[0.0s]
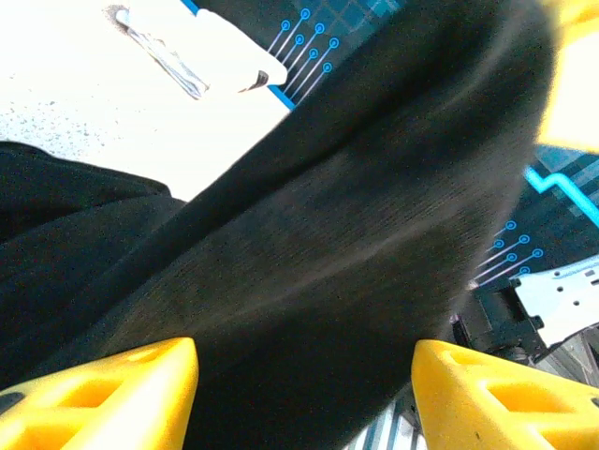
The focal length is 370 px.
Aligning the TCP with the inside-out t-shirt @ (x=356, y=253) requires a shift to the right.
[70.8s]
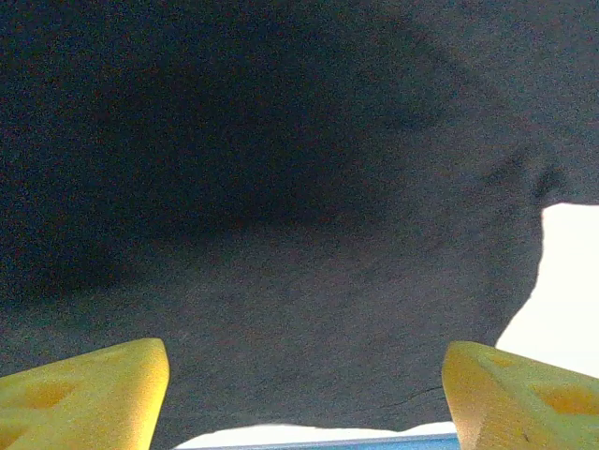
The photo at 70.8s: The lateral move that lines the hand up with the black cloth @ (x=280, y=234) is 8 mm left.
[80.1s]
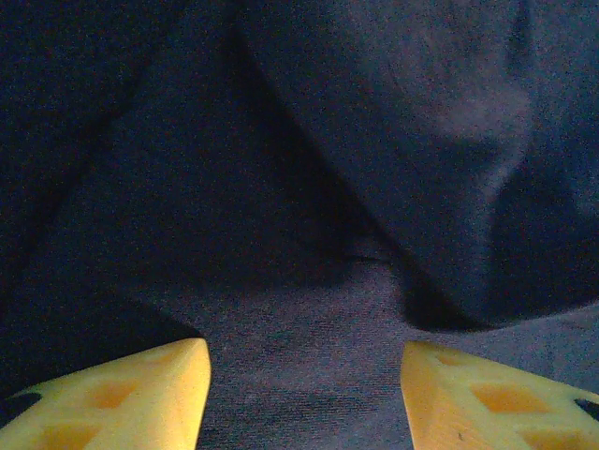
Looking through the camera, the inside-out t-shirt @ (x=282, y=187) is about 89 mm away.
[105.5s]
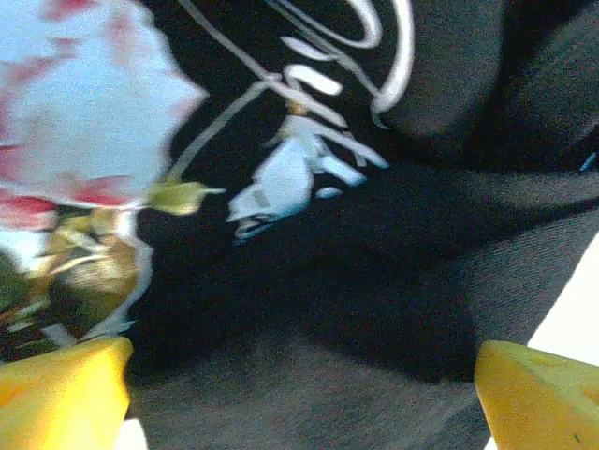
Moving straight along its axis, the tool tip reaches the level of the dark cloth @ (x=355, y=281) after 12 mm.
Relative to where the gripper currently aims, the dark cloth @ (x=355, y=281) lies 13 mm right and 15 mm up.
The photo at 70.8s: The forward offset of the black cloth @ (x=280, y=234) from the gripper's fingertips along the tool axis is 37 mm.
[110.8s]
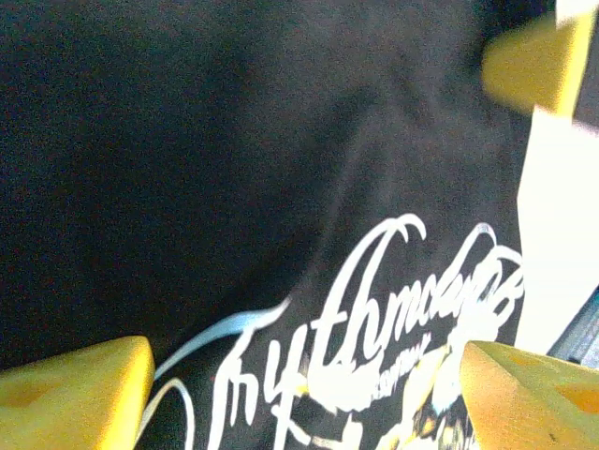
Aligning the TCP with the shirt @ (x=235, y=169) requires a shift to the left.
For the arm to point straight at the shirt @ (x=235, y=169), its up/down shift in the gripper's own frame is 41 mm up.
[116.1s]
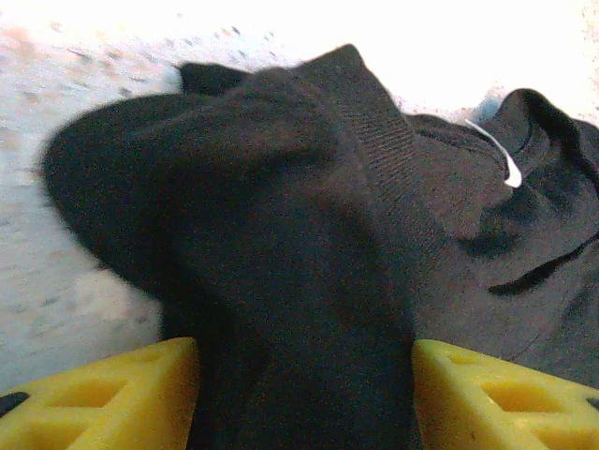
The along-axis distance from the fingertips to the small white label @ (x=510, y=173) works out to 76 mm.
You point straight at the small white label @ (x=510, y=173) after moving 84 mm right and 24 mm up.
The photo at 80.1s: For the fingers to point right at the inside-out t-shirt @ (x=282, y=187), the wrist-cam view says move up.
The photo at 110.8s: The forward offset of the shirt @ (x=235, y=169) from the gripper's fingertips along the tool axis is 29 mm.
